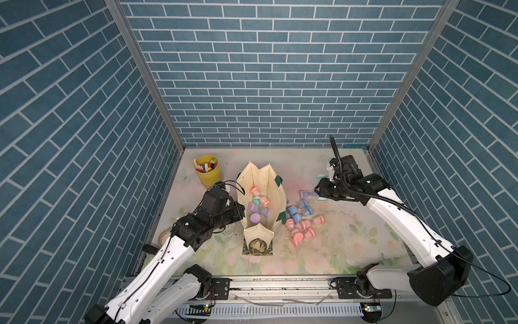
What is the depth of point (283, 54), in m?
0.851
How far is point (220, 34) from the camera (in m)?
0.796
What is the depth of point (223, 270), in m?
0.797
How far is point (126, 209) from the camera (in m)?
0.785
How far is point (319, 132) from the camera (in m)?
1.189
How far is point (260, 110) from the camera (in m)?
1.066
